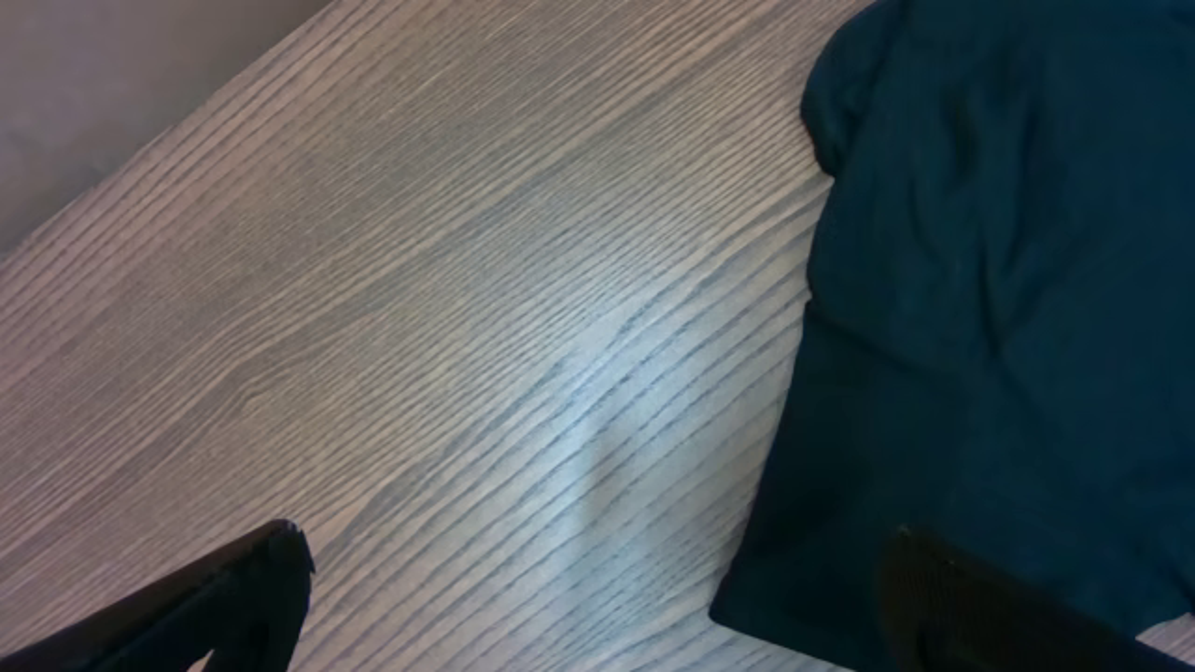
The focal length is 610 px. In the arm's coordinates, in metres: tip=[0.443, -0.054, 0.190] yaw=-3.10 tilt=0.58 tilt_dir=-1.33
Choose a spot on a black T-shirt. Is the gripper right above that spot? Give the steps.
Black T-shirt: at (990, 420)
Going straight down, the gripper lands at: (648, 463)
Offset right in the image ≈ 0.148 m
Offset up in the image ≈ 0.021 m
Image right, in the arm's axes = (cos(yaw), sin(yaw)) = (cos(-3.10), sin(-3.10)) = (-0.999, -0.042)
Image up, in the arm's axes = (-sin(yaw), cos(yaw)) = (0.042, -0.999)
Move = offset right * image right + offset up * image up = 0.148 * (-0.999, -0.042) + 0.021 * (0.042, -0.999) = (-0.147, -0.027) m
Target = tip + move = (0.443, -0.054) + (-0.147, -0.027) = (0.296, -0.081) m
Distance to move = sqrt((-0.147)^2 + (-0.027)^2) = 0.149 m
Lined up (within 0.02 m)? 0.149 >= 0.02, so no
